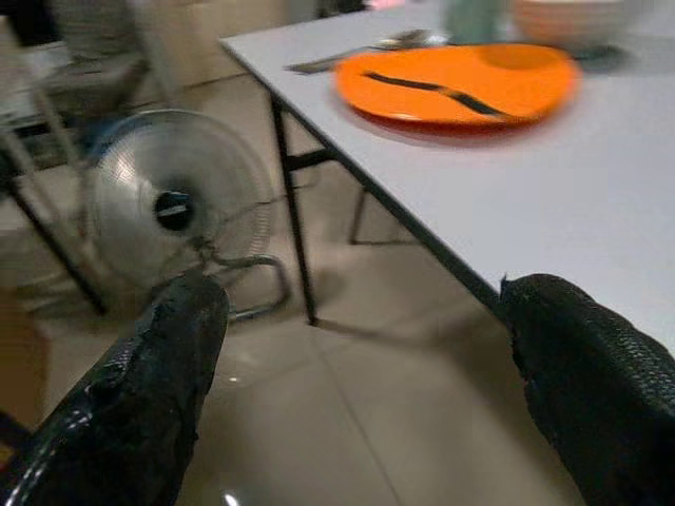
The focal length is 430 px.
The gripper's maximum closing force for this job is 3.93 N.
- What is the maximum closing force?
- The maximum closing force is 3.93 N.
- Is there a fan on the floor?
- Yes, there is.
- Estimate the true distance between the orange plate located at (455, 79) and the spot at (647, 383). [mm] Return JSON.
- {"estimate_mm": 431}
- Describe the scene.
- A white table with dark metal legs stands on a shiny tiled floor, holding an orange plate, a bowl and some cutlery. A round fan sits on the floor to the left, near a chair. Two black gripper fingers reach in from the bottom corners.
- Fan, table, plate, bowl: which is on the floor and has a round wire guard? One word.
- Fan
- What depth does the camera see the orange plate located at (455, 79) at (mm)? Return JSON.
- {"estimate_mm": 438}
